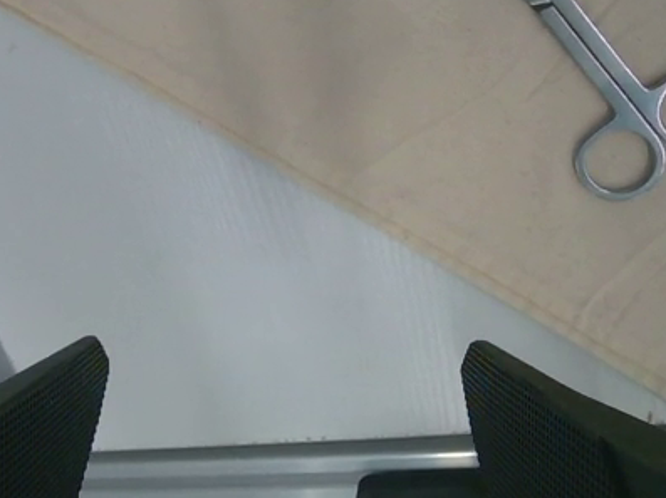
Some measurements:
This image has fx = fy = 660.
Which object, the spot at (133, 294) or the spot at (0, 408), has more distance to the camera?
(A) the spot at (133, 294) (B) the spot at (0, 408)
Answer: (A) the spot at (133, 294)
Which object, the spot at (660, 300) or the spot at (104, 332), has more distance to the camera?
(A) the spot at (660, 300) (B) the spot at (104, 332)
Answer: (B) the spot at (104, 332)
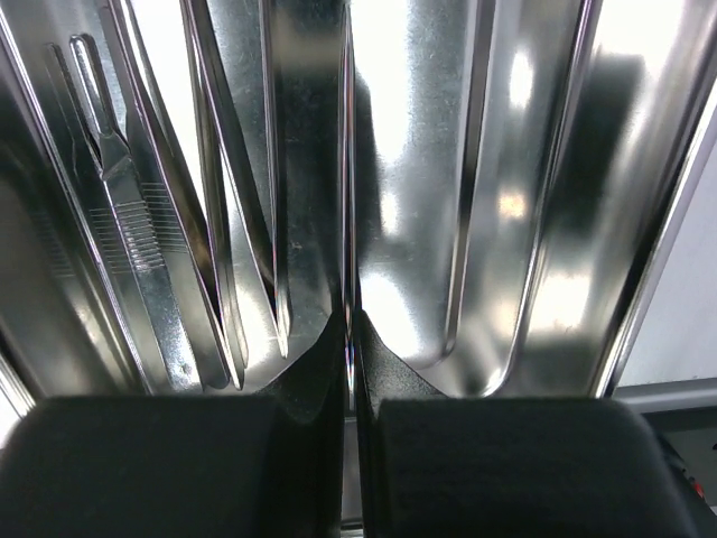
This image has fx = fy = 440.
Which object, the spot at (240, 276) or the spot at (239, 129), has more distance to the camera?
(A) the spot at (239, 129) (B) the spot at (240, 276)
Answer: (B) the spot at (240, 276)
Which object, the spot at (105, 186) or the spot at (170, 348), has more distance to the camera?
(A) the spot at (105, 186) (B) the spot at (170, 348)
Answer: (B) the spot at (170, 348)
